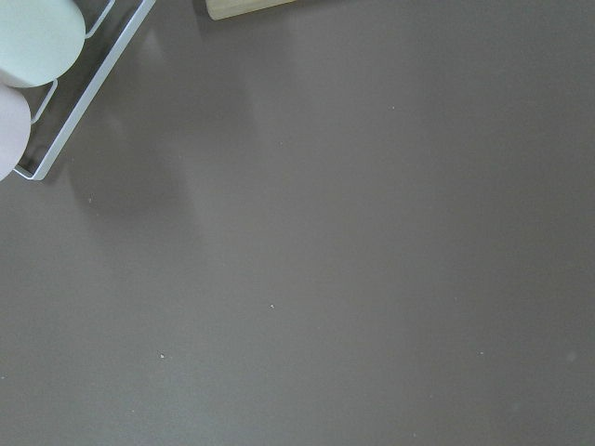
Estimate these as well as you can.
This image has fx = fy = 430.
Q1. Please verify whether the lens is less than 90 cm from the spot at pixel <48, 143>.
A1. Yes

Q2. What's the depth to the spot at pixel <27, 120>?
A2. Approximately 27.8 cm

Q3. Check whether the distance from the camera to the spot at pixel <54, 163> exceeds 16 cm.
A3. Yes

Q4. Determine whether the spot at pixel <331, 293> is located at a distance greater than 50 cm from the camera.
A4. No

